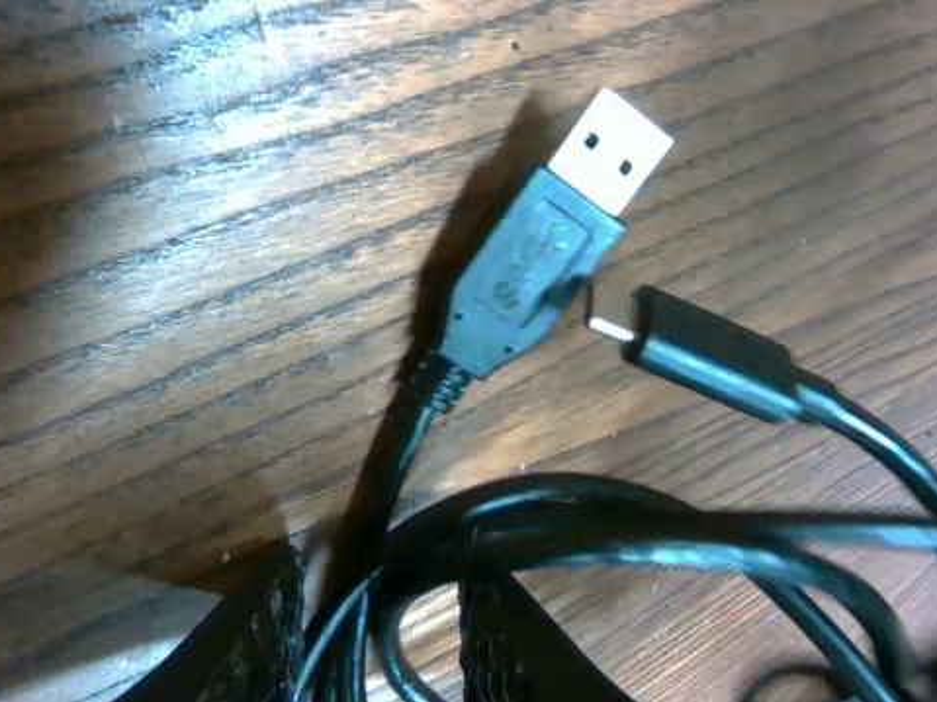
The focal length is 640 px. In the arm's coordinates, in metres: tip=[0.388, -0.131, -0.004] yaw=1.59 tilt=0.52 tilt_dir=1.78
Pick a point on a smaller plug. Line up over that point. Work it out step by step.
Smaller plug: at (709, 352)
Going straight down, the gripper lands at: (361, 555)
Error right in the image ≈ 0.054 m
Error up in the image ≈ 0.030 m
Image right, in the arm's axes = (cos(yaw), sin(yaw)) = (cos(1.59), sin(1.59)) = (-0.019, 1.000)
Image up, in the arm's axes = (-sin(yaw), cos(yaw)) = (-1.000, -0.019)
Move = error right × image right + error up × image up = 0.054 × (-0.019, 1.000) + 0.030 × (-1.000, -0.019) = (-0.031, 0.053) m
New position = tip + move = (0.388, -0.131) + (-0.031, 0.053) = (0.357, -0.078) m
Distance to move = √((-0.031)² + 0.053²) = 0.061 m
Lined up before moving (within 0.02 m)? 0.061 ≥ 0.02, so no
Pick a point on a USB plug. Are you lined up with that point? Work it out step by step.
USB plug: at (558, 223)
Going straight down, the gripper lands at: (361, 555)
Error right in the image ≈ 0.026 m
Error up in the image ≈ 0.051 m
Image right, in the arm's axes = (cos(yaw), sin(yaw)) = (cos(1.59), sin(1.59)) = (-0.019, 1.000)
Image up, in the arm's axes = (-sin(yaw), cos(yaw)) = (-1.000, -0.019)
Move = error right × image right + error up × image up = 0.026 × (-0.019, 1.000) + 0.051 × (-1.000, -0.019) = (-0.051, 0.025) m
New position = tip + move = (0.388, -0.131) + (-0.051, 0.025) = (0.337, -0.106) m
Distance to move = √((-0.051)² + 0.025²) = 0.057 m
Lined up (within 0.02 m)? 0.057 ≥ 0.02, so no
